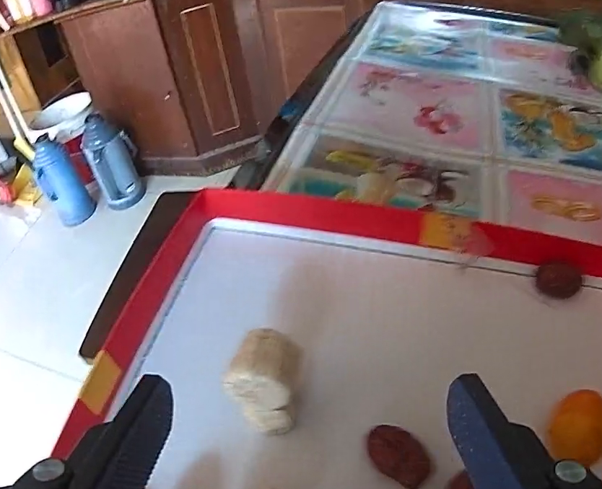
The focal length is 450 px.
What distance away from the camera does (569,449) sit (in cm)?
13.6

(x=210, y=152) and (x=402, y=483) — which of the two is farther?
(x=210, y=152)

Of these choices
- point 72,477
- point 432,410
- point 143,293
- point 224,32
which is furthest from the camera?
point 224,32

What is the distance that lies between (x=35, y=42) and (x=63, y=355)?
1.347 metres

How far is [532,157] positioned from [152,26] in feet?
4.113

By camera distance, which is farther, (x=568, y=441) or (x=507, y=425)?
(x=568, y=441)

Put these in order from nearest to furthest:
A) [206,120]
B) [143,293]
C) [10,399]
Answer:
[143,293] < [10,399] < [206,120]

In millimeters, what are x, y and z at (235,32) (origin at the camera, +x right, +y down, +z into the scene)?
(-215, -700, 1333)

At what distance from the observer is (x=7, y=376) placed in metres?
1.089

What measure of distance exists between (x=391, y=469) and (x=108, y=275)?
135.4cm

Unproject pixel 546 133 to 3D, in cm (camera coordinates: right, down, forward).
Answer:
(20.9, -9.8, 33.1)

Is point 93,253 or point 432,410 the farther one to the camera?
point 93,253

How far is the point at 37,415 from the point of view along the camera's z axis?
99.4 centimetres

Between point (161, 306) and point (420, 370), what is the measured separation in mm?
129

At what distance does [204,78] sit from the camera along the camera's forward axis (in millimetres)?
1393

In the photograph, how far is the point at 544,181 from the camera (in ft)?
0.941

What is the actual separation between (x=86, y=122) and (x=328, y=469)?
5.052 feet

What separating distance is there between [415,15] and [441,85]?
232 mm

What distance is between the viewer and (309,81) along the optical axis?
1.498 feet

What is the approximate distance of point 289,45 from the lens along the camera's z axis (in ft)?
4.386

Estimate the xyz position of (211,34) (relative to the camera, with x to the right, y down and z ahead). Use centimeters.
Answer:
(-28.7, -68.1, 130.2)

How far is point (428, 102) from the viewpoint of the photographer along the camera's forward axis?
0.374 metres

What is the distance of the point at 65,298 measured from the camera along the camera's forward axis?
128.0 centimetres
